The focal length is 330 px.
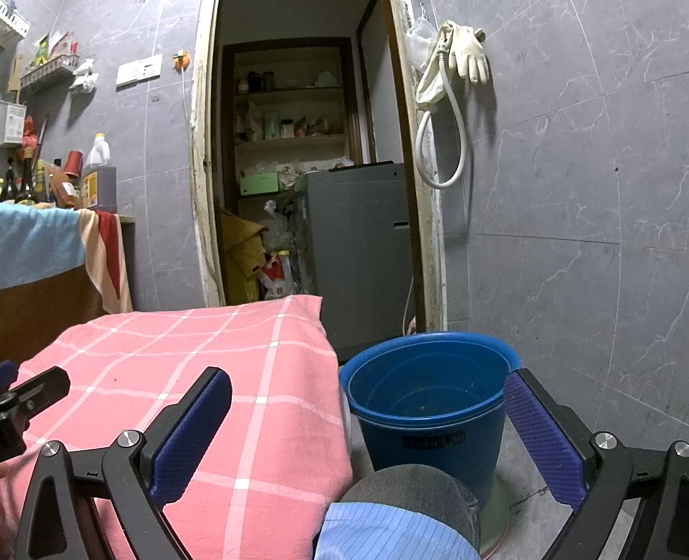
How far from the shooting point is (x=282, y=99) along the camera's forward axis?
80.94 inches

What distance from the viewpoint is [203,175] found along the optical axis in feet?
2.876

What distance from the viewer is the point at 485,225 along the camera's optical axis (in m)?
0.915

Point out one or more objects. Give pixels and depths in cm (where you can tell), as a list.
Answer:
- bucket (430, 409)
- grey knee (409, 494): 17.5 cm

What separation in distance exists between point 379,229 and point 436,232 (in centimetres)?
38.8

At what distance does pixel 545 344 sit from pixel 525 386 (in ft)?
2.522

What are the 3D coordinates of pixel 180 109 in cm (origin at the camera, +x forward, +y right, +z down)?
(81.8, -51.9, -52.2)

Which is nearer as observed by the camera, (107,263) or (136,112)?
(107,263)

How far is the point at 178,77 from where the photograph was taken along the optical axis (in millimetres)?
794

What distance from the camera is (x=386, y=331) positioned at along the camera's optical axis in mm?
1453

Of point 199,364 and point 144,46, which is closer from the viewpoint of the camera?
point 199,364

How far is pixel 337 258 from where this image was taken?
1349 mm

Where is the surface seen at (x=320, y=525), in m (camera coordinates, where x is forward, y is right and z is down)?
(0.169, -0.018, 0.161)

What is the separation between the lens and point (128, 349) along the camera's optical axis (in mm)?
394

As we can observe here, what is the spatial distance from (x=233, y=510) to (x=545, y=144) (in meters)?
0.829

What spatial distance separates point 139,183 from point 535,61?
1139mm

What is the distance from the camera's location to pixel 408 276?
4.706 ft

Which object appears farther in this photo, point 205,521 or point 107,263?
point 107,263
